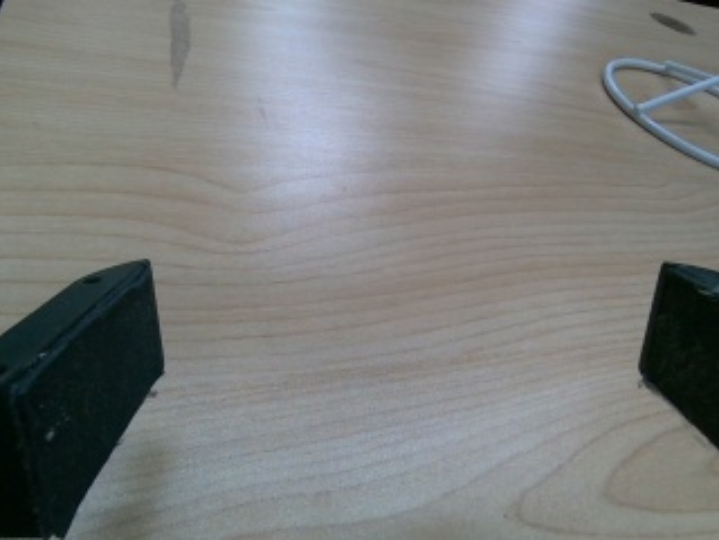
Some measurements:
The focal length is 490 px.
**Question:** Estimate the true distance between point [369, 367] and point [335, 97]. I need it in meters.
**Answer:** 0.141

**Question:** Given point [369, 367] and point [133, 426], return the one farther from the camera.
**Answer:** point [369, 367]

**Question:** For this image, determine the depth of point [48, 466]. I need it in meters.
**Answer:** 0.057

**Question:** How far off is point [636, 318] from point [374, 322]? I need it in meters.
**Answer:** 0.100

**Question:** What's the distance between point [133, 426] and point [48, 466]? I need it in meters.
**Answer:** 0.055

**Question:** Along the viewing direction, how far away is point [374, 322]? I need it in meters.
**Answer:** 0.145

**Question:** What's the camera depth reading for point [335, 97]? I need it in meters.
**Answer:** 0.226

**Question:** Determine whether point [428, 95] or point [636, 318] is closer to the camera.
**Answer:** point [636, 318]

